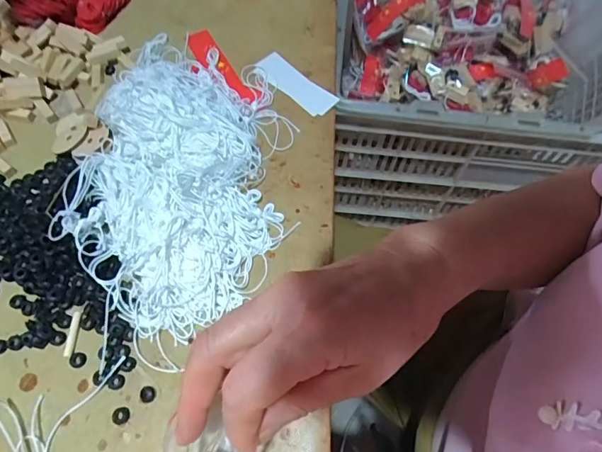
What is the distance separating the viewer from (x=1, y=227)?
0.336m

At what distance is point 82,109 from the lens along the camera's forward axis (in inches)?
15.24

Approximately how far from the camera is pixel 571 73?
0.577 meters

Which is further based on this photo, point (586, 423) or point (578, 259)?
point (578, 259)

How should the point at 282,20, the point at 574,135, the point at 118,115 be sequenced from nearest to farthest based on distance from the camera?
the point at 118,115, the point at 282,20, the point at 574,135

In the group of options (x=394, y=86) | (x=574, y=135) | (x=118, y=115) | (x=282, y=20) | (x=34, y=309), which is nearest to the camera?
(x=34, y=309)

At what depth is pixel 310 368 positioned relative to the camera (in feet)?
0.610

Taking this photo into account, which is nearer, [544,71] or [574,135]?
[574,135]

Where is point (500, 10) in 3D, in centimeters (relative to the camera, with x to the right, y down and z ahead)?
(25.6, -27.7, 56.3)

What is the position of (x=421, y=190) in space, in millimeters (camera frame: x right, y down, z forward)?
(185, -54, 676)

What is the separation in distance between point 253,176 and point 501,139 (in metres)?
0.346

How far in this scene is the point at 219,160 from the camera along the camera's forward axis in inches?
13.86

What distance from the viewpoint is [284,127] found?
392mm

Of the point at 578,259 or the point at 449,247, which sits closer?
the point at 449,247

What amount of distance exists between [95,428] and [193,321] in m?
0.087

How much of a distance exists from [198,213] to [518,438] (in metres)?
0.255

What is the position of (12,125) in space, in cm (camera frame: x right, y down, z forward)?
(-25.4, -8.8, 38.6)

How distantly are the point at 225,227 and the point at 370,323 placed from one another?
16.7 cm

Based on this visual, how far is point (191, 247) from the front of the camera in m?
0.309

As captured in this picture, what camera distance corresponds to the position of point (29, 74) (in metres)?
0.390

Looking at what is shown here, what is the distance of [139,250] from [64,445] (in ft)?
0.419

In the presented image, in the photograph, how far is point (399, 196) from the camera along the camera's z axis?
0.697m

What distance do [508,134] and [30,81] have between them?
20.12 inches
